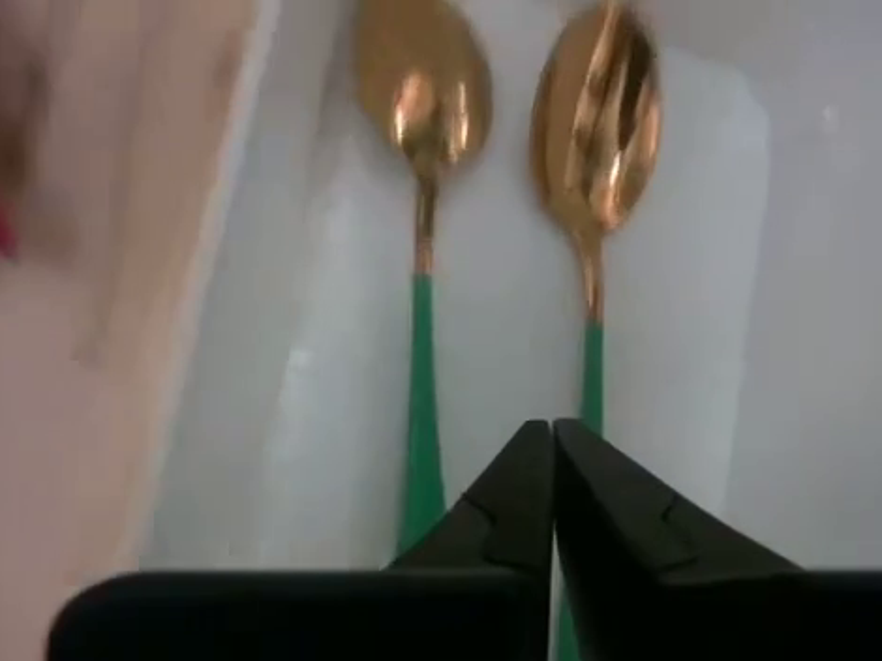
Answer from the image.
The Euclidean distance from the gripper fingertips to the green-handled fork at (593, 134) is 7.9 centimetres.
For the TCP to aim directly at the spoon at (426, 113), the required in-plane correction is 2.8 centimetres left and 5.7 centimetres up.
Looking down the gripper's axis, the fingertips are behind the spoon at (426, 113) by 5.1 centimetres.
